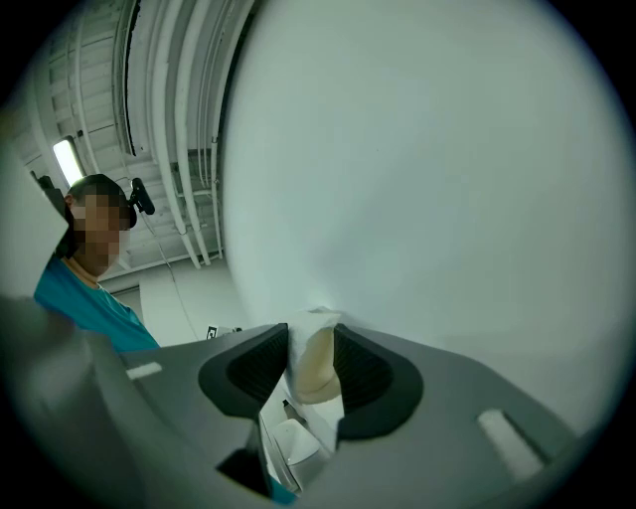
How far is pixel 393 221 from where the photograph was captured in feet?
0.571

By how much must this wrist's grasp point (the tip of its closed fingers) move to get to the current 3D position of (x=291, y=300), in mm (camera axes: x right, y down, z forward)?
(-75, 111, 375)

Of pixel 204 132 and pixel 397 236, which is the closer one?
pixel 397 236

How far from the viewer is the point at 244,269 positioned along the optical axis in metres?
1.042

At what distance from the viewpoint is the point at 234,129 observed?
0.652 metres

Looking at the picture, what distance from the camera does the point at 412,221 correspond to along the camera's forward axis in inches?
6.09

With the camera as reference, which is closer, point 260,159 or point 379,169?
point 379,169

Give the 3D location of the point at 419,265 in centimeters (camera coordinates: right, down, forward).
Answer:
(12.4, 1.7, 15.8)

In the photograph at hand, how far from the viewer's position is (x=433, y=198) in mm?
130

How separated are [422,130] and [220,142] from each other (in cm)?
156.3

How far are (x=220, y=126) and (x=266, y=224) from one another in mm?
1212

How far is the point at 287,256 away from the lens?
0.426m

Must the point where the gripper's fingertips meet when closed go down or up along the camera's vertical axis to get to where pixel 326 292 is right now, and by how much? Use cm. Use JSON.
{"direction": "down", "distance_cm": 3.7}

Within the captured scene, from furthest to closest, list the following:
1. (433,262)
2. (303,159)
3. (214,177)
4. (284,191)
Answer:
1. (214,177)
2. (284,191)
3. (303,159)
4. (433,262)

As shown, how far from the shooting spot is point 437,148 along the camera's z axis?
0.111m

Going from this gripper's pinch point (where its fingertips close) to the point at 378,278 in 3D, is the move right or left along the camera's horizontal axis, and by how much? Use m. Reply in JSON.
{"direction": "right", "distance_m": 0.098}

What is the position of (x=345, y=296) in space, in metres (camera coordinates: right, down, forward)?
(0.055, 0.086, 0.275)

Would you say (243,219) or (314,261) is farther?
(243,219)

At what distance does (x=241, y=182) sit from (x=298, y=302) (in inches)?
24.38

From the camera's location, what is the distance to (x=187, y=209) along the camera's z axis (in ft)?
4.433

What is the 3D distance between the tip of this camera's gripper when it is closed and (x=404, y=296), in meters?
0.147

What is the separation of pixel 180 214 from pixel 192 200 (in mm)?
238

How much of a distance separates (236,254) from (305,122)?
122.4 centimetres

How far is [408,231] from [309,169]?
0.212 metres

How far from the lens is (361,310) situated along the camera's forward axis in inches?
9.83

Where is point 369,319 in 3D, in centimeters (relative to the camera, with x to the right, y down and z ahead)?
(9.1, 11.8, 23.9)

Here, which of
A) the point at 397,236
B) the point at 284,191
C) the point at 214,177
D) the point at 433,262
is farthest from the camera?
the point at 214,177
